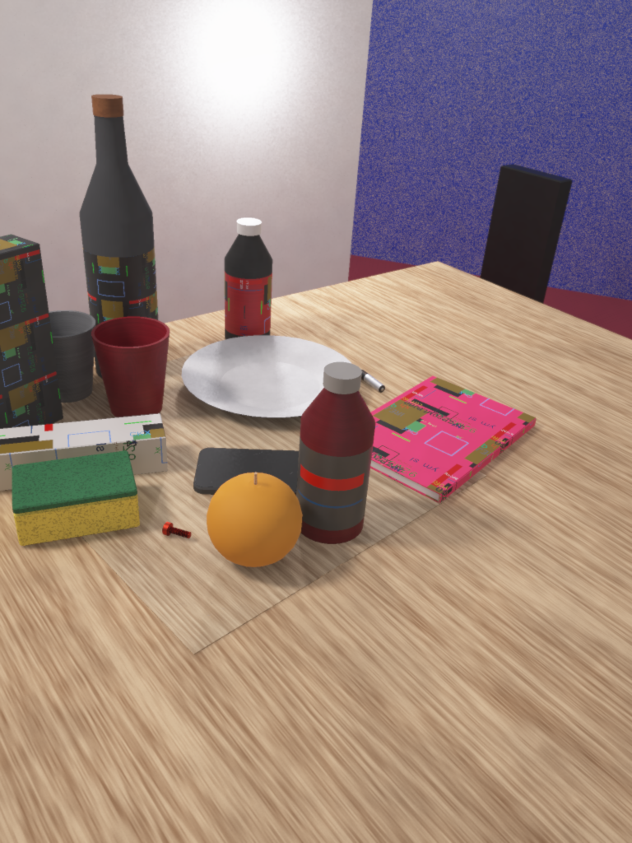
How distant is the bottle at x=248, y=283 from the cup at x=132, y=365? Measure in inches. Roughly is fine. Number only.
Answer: 9
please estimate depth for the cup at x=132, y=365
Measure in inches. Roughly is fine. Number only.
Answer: 29
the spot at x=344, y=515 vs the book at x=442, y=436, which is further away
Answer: book at x=442, y=436
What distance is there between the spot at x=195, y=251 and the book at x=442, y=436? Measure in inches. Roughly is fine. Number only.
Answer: 27
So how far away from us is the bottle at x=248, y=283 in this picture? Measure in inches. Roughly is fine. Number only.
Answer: 35
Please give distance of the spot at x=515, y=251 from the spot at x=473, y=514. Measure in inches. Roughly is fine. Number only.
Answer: 67
